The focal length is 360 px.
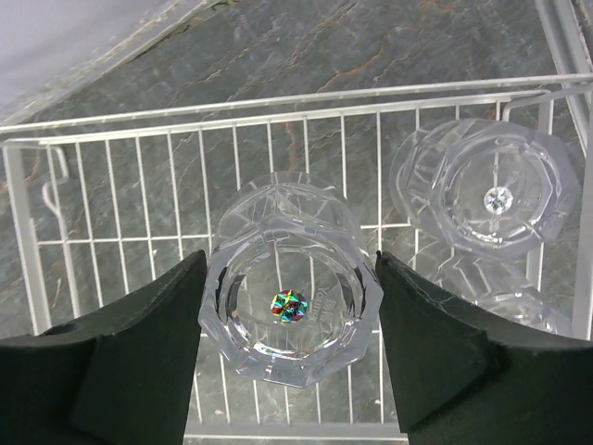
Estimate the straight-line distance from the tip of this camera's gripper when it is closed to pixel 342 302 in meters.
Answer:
0.027

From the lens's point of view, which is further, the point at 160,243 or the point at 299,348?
the point at 160,243

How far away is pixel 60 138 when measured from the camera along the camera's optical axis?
28.8 cm

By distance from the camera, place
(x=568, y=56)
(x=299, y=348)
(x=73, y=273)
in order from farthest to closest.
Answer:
(x=73, y=273), (x=568, y=56), (x=299, y=348)

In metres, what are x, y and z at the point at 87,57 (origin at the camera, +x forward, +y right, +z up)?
(0.293, -0.171, 0.135)

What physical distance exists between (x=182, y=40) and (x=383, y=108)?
183 millimetres

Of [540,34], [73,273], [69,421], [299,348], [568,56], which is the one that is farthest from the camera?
[73,273]

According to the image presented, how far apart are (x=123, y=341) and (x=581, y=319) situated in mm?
371

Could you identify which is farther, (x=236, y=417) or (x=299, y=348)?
(x=236, y=417)

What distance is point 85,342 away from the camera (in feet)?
0.208

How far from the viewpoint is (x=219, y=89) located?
0.309m

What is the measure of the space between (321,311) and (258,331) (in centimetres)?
2.5

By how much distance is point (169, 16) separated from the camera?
0.970ft

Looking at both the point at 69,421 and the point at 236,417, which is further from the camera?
the point at 236,417

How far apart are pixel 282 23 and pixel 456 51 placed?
141 millimetres

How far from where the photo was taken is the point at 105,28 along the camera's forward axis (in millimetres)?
271

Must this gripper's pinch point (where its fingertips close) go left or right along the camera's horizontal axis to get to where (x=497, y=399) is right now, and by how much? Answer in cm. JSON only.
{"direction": "right", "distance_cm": 3.7}

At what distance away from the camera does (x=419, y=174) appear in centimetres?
20.2

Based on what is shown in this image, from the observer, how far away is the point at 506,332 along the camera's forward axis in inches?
2.87

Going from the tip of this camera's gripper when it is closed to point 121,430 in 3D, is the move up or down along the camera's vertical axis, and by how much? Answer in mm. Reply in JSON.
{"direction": "down", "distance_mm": 28}

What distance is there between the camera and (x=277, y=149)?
1.025 feet

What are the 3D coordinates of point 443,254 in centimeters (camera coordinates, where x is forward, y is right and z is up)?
(31.0, 12.6, -2.6)

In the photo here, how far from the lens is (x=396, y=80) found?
0.955 feet

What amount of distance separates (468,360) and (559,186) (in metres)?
0.137

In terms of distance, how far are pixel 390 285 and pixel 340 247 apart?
0.072 feet

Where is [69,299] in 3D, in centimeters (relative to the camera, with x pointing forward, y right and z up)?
(36.5, -23.0, -7.8)

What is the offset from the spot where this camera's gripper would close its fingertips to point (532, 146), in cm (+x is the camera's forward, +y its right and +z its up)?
(1.5, 11.0, 5.2)
